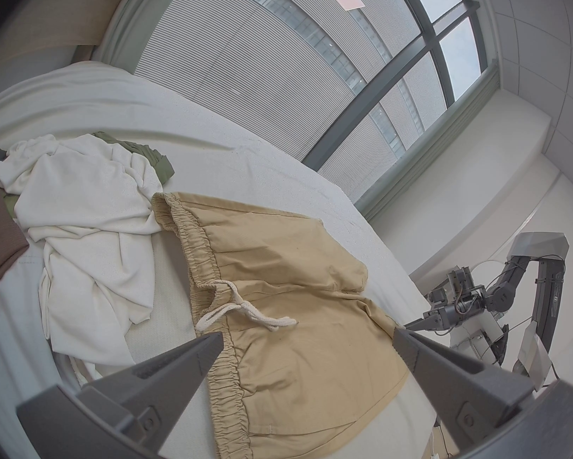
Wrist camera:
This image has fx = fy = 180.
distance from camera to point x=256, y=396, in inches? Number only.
5.1

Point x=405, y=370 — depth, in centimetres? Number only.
27.2

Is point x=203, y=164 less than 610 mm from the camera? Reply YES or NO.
YES

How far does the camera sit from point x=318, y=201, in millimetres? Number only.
766

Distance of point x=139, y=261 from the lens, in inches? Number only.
5.9

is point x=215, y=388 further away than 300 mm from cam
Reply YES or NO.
NO

